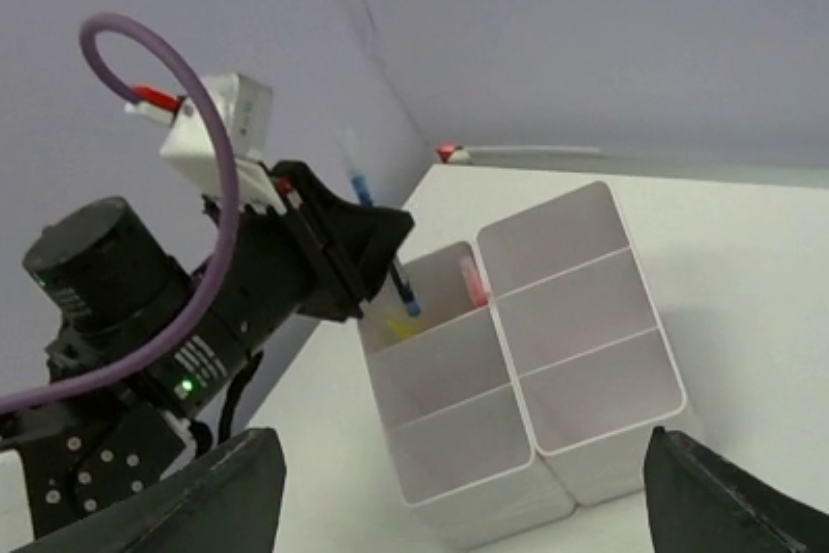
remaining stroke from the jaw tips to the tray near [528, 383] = 9.1 in.
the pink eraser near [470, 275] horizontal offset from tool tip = Right: 0.2 in.
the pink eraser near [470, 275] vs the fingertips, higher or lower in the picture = Higher.
